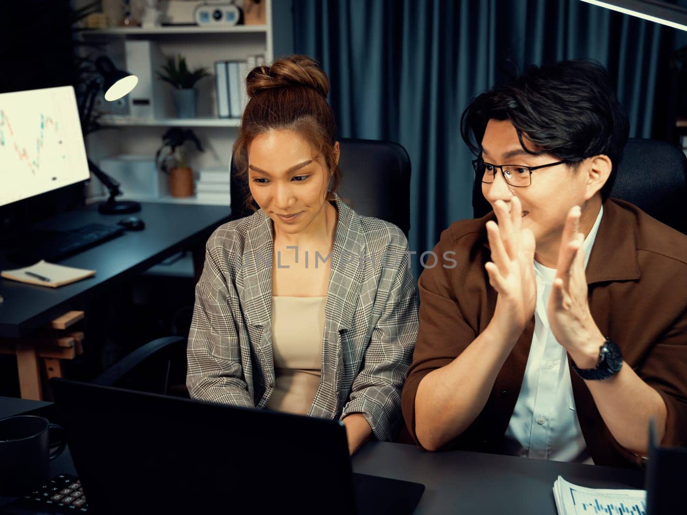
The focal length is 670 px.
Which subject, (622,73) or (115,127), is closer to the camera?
(622,73)

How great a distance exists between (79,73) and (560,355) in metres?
2.36

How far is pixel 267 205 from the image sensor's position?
1352 mm

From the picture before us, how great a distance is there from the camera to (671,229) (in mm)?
1226

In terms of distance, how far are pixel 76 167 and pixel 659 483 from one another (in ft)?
7.31

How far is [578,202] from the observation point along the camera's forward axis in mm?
1172

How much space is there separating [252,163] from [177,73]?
179 centimetres

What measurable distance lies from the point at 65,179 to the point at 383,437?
1597mm

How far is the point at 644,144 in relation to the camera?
1417 mm

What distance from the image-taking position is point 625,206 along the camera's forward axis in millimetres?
1272

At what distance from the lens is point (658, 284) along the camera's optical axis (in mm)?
1134

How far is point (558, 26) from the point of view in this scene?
249 centimetres

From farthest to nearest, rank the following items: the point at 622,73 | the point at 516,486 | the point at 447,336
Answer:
the point at 622,73 > the point at 447,336 > the point at 516,486

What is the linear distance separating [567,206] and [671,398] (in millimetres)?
350

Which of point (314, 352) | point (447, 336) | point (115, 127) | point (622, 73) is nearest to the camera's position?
point (447, 336)

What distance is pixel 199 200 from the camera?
2.96 meters

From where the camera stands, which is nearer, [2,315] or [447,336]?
[447,336]

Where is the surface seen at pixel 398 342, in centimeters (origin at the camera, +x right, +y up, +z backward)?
(11, -18, -138)

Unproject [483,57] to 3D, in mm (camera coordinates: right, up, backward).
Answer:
(536, 766, -2568)

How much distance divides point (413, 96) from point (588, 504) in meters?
2.06

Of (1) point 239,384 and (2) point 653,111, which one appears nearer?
(1) point 239,384

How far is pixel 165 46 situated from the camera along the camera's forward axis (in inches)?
122

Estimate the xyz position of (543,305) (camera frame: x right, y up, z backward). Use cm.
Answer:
(37, -9, -122)
